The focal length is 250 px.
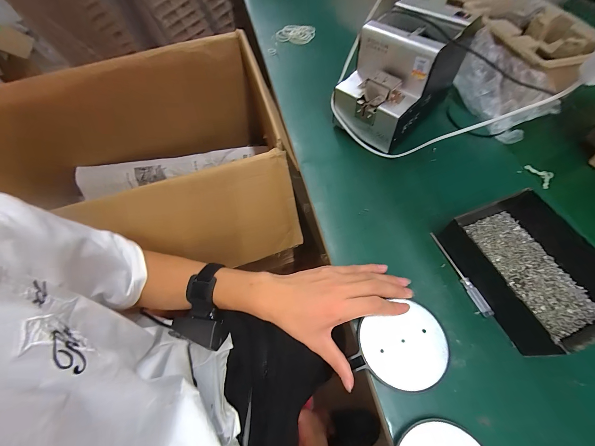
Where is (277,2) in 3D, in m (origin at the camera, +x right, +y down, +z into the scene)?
(-0.061, -0.654, 0.751)

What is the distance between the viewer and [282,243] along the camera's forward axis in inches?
17.87

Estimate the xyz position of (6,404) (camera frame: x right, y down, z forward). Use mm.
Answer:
(-172, 108, 148)

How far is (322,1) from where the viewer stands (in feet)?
2.25

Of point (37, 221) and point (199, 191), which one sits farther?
point (199, 191)

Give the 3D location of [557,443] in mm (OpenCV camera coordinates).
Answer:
(253, 215, 247)

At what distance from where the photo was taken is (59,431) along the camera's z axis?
0.564ft

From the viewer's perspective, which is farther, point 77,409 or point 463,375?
point 463,375

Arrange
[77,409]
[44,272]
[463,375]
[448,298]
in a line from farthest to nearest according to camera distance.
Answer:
[448,298], [463,375], [44,272], [77,409]

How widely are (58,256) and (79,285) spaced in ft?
0.14

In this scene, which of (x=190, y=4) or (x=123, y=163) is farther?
(x=190, y=4)

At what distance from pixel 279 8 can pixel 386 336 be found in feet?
2.94

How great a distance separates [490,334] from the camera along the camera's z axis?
0.963ft

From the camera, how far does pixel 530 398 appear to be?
0.27m

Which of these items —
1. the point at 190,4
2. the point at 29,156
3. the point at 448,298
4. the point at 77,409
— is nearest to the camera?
the point at 77,409

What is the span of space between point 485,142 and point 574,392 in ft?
1.17

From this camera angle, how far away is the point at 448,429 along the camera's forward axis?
0.815 feet

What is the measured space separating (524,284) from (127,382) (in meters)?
0.45

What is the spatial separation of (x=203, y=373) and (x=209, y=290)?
0.557 feet

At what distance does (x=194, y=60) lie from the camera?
0.56 m

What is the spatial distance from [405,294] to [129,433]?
31.4 cm

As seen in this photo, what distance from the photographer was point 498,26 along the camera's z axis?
1.376 ft

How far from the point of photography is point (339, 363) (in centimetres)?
28.7
